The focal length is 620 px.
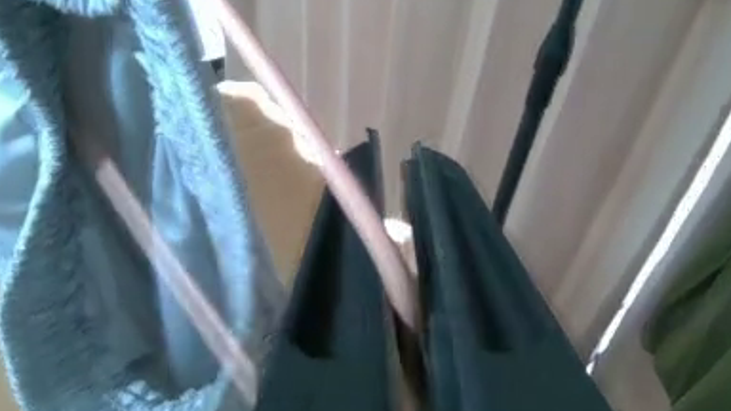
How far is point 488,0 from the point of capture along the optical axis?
95.5cm

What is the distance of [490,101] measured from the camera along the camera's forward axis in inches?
42.47

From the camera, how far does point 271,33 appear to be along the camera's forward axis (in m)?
1.578

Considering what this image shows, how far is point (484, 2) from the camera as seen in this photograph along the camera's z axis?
37.88 inches

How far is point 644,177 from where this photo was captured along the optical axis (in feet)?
2.909

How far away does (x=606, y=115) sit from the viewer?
90.5 centimetres

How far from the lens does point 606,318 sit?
1.070 metres

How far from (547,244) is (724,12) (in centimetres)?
54.8

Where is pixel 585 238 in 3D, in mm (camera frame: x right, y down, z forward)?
(373, 56, 1058)

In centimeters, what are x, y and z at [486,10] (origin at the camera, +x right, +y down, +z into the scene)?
(19.0, -30.6, 96.7)

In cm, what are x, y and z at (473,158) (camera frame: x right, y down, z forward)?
(20.5, -8.9, 118.2)

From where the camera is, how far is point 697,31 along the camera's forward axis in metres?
0.724

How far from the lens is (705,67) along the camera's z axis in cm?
73.8
